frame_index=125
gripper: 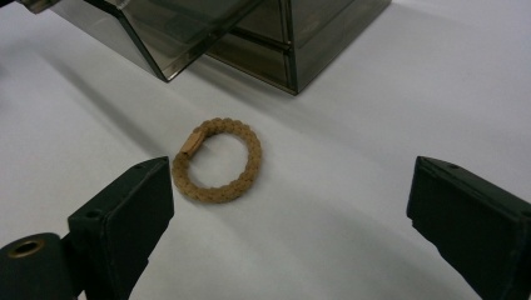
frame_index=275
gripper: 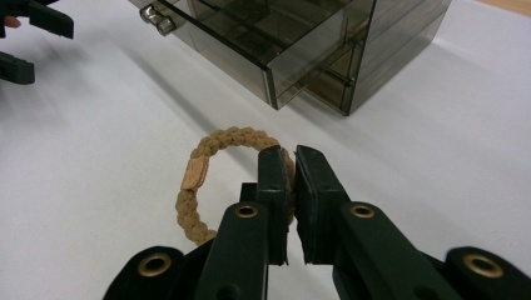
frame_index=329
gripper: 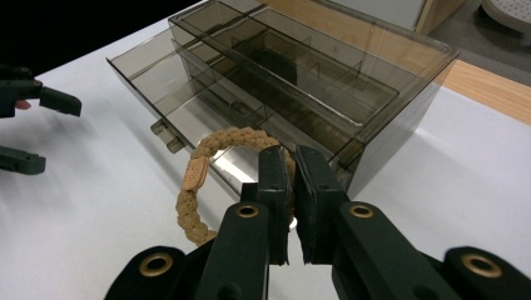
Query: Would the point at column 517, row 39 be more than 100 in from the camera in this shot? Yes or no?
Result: no
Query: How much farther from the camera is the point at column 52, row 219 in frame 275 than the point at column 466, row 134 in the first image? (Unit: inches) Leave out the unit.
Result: 2.2
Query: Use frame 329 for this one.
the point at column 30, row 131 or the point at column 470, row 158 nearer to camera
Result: point at column 470, row 158
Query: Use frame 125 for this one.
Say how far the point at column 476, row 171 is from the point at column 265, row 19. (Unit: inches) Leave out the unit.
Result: 5.3
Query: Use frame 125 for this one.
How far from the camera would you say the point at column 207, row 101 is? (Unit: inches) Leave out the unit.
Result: 7.8
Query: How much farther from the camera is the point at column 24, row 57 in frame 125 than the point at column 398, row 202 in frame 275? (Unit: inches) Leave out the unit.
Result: 3.9
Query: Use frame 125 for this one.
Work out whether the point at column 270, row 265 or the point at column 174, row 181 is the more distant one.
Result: point at column 174, row 181
